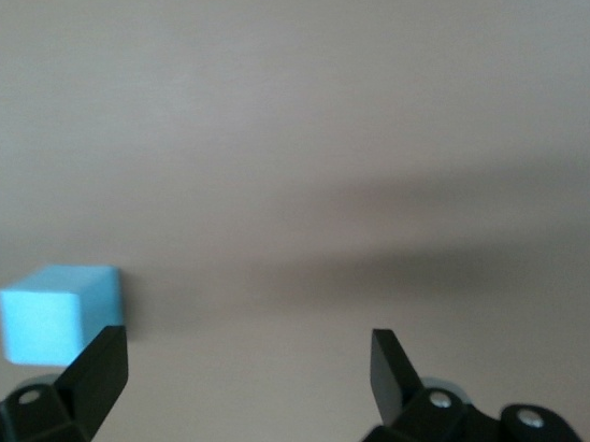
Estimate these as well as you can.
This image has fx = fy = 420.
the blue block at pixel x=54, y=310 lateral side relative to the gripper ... left
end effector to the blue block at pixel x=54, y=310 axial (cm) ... 14
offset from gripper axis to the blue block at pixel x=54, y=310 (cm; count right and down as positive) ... -16, 5
